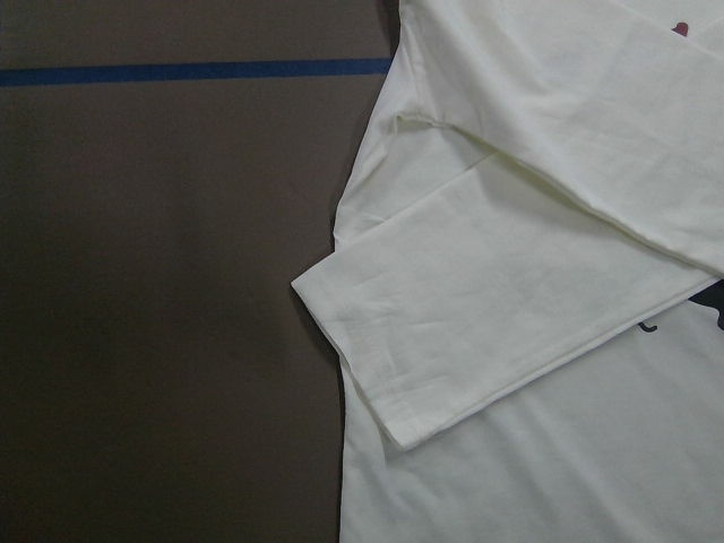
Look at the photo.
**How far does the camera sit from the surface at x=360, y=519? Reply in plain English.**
Along the camera's viewing axis, the surface at x=360, y=519 is 286 mm out.

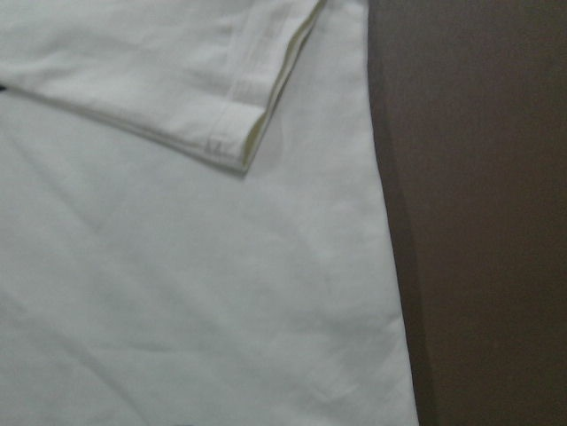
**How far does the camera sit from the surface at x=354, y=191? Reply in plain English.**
Along the camera's viewing axis, the surface at x=354, y=191 is 187 mm out.

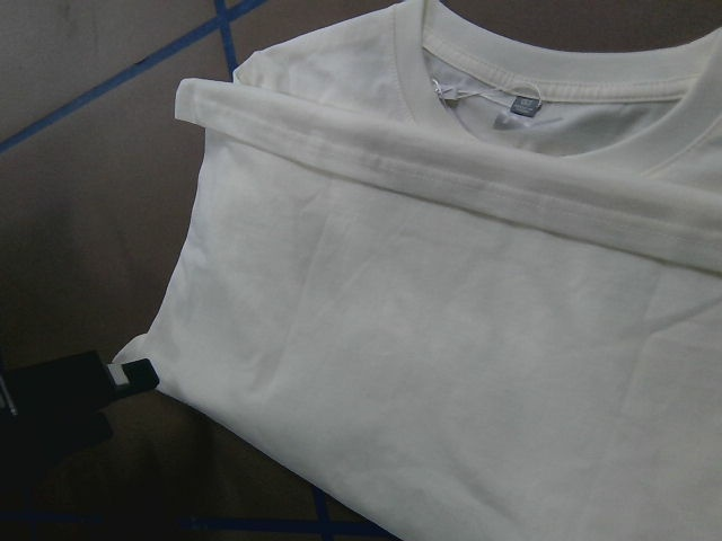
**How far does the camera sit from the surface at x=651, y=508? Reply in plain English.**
Along the camera's viewing axis, the surface at x=651, y=508 is 279 mm out.

